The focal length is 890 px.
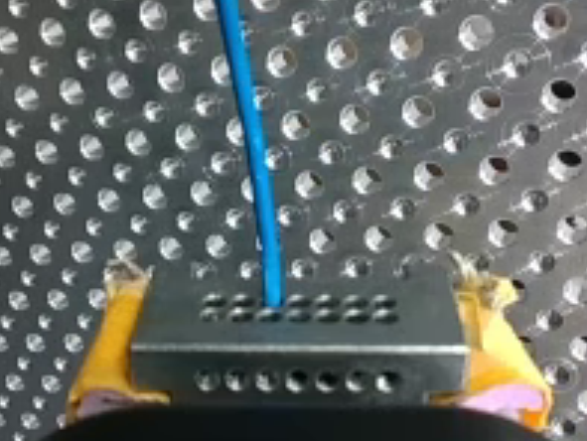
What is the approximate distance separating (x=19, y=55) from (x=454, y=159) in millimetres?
152

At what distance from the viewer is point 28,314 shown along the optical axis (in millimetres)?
361

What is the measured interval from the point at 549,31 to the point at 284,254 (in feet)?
0.37

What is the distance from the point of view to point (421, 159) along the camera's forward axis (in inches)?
10.64

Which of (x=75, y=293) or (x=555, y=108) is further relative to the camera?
(x=75, y=293)

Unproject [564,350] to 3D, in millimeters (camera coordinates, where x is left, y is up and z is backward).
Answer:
(-85, -41, -278)

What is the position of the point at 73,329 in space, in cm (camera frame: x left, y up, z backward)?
(8.8, -4.3, -35.5)

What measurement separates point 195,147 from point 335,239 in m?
0.06

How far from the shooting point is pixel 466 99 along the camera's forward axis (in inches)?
10.15

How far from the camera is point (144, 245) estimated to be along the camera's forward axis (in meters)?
0.32

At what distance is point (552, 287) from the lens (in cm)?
27.1

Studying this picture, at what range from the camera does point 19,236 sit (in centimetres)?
34.6

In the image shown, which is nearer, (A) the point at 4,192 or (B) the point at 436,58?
(B) the point at 436,58

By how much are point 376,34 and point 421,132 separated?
1.23 inches

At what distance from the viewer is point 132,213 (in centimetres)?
31.9

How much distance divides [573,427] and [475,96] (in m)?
0.12

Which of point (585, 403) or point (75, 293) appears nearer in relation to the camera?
point (585, 403)

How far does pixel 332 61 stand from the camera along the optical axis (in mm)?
269

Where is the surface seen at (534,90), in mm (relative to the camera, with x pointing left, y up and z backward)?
(-66, 36, -249)

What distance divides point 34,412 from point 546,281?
23.0 centimetres

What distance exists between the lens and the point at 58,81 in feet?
1.01
